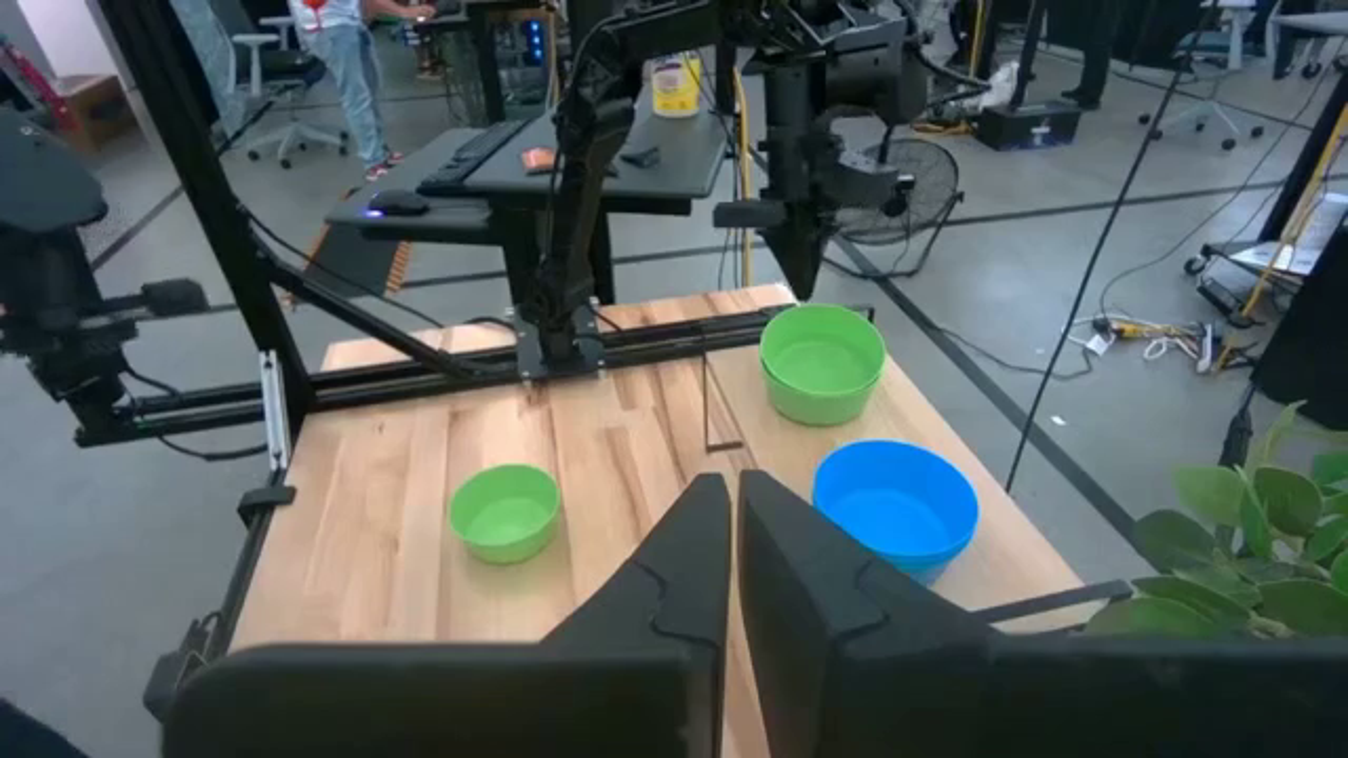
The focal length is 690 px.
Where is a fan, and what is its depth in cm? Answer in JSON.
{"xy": [938, 188], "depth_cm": 280.6}
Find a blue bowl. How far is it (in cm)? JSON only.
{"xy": [896, 495], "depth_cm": 55.7}
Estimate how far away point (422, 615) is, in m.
0.67
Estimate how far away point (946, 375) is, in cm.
231.6
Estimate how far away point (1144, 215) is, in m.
3.31
